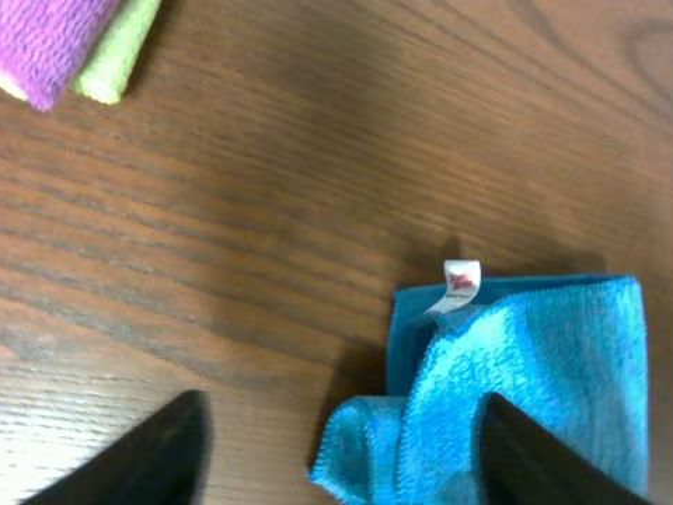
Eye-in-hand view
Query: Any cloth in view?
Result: Yes.
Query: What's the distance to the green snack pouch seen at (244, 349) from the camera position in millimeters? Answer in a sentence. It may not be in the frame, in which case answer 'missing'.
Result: missing
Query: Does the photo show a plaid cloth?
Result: No.
